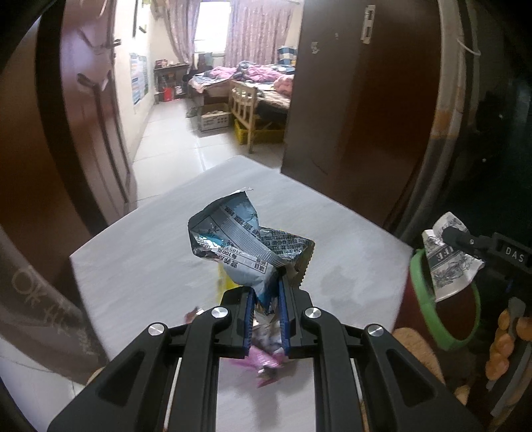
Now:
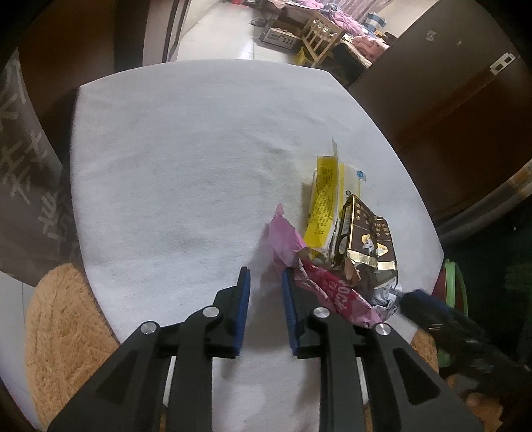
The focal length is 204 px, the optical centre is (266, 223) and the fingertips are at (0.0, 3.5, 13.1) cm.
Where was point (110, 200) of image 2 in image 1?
[116, 326]
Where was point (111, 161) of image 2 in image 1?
[110, 304]
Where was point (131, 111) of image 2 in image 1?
[110, 269]
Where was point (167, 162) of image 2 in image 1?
[143, 295]
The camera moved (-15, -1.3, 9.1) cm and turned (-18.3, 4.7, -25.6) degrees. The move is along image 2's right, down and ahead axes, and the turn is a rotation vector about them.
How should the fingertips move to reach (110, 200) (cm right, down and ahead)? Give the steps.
Same point in image 1: (116, 326)
Lens distortion: too large to triangulate
Depth ~ 13.1 cm
Right of the camera ~ -12.9 cm
Down from the camera ~ -1.9 cm
Offset = (right, down, depth) - fingertips = (-12.9, -1.9, 13.1) - (0.0, 3.5, 13.1) = (-12.9, -5.4, 0.0) cm
Is that point where the fingertips would close? no
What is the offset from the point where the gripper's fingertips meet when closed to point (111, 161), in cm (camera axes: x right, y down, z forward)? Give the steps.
Same point in image 1: (110, 304)
Lens distortion: too large to triangulate
Depth ~ 14.0 cm
Right of the camera ~ -14.1 cm
Down from the camera ~ -5.7 cm
Offset = (right, down, depth) - fingertips = (-14.1, -5.7, 14.0) - (0.0, 3.5, 13.1) = (-14.1, -9.2, 0.9) cm
Is that point where the fingertips would close? no
